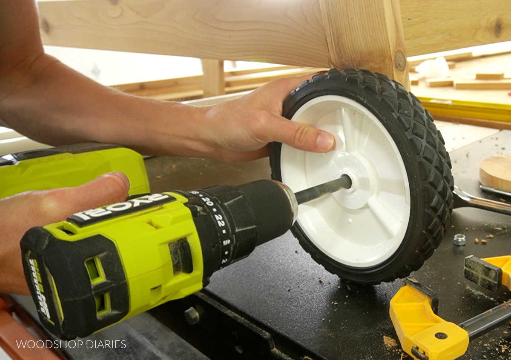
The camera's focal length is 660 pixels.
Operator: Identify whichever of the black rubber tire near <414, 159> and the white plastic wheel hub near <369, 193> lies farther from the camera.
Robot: white plastic wheel hub
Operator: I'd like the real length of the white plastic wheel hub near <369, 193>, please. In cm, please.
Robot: 17.2
